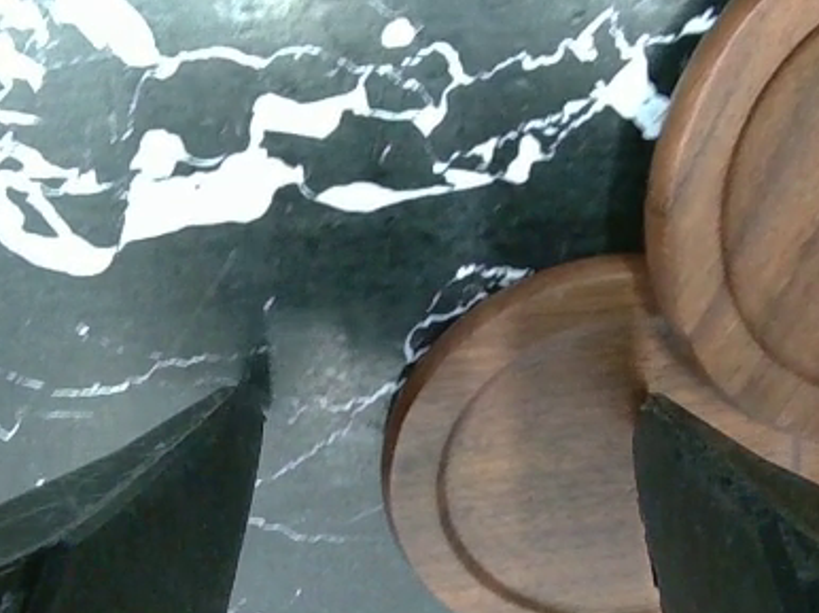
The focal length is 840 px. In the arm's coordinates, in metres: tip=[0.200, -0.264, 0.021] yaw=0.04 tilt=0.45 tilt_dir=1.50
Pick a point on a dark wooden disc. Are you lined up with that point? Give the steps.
Dark wooden disc: at (506, 461)
Spot straight below the gripper: (441, 412)
Error right in the image ≈ 0.012 m
Error up in the image ≈ -0.010 m
Image right, in the arm's axes = (cos(yaw), sin(yaw)) = (cos(0.04), sin(0.04)) = (0.999, 0.040)
Image up, in the arm's axes = (-sin(yaw), cos(yaw)) = (-0.040, 0.999)
Move = error right * image right + error up * image up = 0.012 * (0.999, 0.040) + (-0.010) * (-0.040, 0.999) = (0.012, -0.010) m
New position = tip + move = (0.200, -0.264) + (0.012, -0.010) = (0.212, -0.274) m
Distance to move = sqrt(0.012^2 + (-0.010)^2) = 0.016 m
Lined up (within 0.02 m)? 0.016 < 0.02, so yes
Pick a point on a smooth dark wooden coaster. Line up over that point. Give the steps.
Smooth dark wooden coaster: at (813, 94)
Spot straight below the gripper: (441, 412)
Error right in the image ≈ 0.055 m
Error up in the image ≈ 0.057 m
Image right, in the arm's axes = (cos(yaw), sin(yaw)) = (cos(0.04), sin(0.04)) = (0.999, 0.040)
Image up, in the arm's axes = (-sin(yaw), cos(yaw)) = (-0.040, 0.999)
Move = error right * image right + error up * image up = 0.055 * (0.999, 0.040) + 0.057 * (-0.040, 0.999) = (0.053, 0.059) m
New position = tip + move = (0.200, -0.264) + (0.053, 0.059) = (0.253, -0.205) m
Distance to move = sqrt(0.053^2 + 0.059^2) = 0.079 m
Lined up before moving (within 0.02 m)? 0.079 >= 0.02, so no
